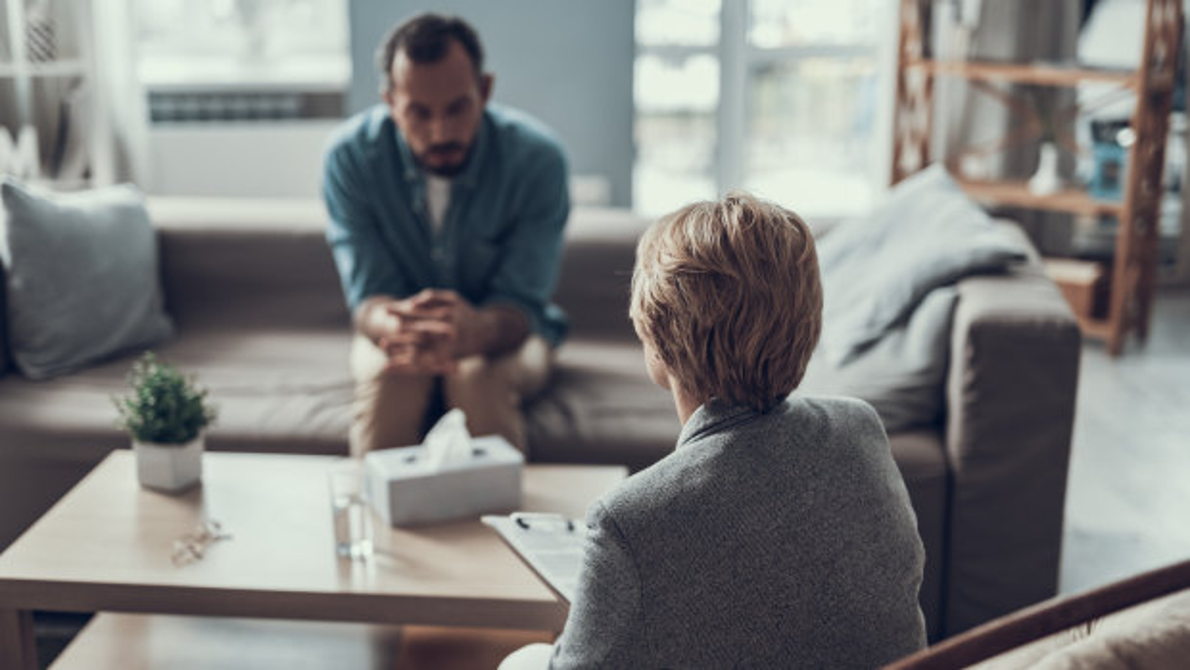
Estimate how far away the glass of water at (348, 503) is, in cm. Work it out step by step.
Endpoints: (345, 461), (355, 559)
Actual span ≈ 13.6 cm
Apparent span = √((355 - 345)² + (559 - 461)²) = 99 px
Focal length ≈ 1330 px
Distance from the camera = focal length · actual span / apparent span = 1330 · 13.6 / 99 = 182.7 cm
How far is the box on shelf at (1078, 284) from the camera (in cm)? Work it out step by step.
Endpoints: (1045, 270), (1105, 270)
Actual span ≈ 19.6 cm
Apparent span = 1105 - 1045 = 60 px
Distance from the camera = focal length · actual span / apparent span = 1330 · 19.6 / 60 = 434.5 cm
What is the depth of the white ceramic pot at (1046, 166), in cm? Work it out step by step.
Endpoints: (1042, 143), (1050, 195)
Actual span ≈ 17.1 cm
Apparent span = √((1050 - 1042)² + (195 - 143)²) = 53 px
Distance from the camera = focal length · actual span / apparent span = 1330 · 17.1 / 53 = 429.1 cm
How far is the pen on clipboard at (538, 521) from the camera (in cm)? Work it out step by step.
Endpoints: (510, 521), (575, 523)
Actual span ≈ 7.7 cm
Apparent span = √((575 - 510)² + (523 - 521)²) = 65 px
Distance from the camera = focal length · actual span / apparent span = 1330 · 7.7 / 65 = 157.6 cm
